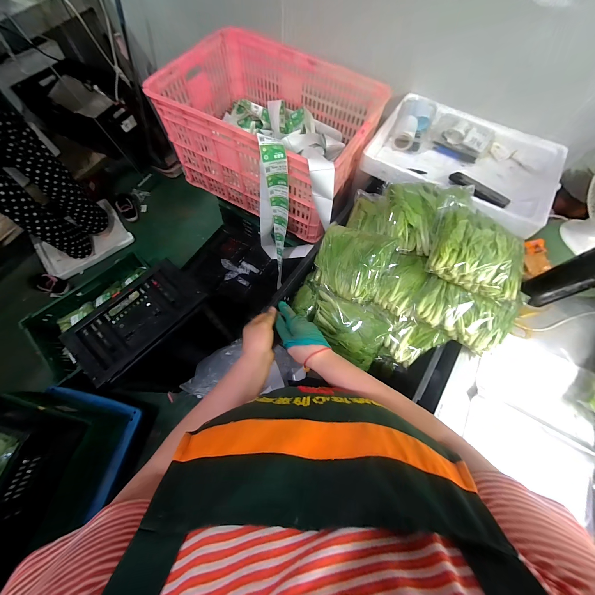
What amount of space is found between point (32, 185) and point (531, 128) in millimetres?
2010

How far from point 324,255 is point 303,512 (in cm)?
54.7

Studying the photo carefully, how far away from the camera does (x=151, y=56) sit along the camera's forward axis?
4.449 feet

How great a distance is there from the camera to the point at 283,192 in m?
0.709

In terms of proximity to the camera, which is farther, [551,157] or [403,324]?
[551,157]

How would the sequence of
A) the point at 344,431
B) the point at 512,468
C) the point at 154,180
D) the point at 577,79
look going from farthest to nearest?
1. the point at 154,180
2. the point at 577,79
3. the point at 512,468
4. the point at 344,431

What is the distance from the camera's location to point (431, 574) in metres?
0.150

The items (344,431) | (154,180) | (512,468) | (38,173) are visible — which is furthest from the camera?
(154,180)

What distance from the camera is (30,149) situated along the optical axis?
1.093m

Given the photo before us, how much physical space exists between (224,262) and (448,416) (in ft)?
3.880

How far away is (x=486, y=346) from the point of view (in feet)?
1.752

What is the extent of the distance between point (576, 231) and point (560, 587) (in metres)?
0.816

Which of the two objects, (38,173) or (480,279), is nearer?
(480,279)

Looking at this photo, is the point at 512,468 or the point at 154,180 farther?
the point at 154,180

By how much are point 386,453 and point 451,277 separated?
439mm

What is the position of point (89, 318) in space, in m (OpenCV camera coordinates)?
(-0.664, 0.068, 0.806)

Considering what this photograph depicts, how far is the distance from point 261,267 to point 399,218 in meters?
0.901

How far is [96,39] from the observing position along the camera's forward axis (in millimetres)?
1238

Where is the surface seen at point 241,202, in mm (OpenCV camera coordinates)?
(-205, -347, 920)

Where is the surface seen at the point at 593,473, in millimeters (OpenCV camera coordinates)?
(577, 343, 492)

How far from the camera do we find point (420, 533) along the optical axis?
166 mm

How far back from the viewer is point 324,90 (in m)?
0.832

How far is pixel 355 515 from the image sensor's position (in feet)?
0.595
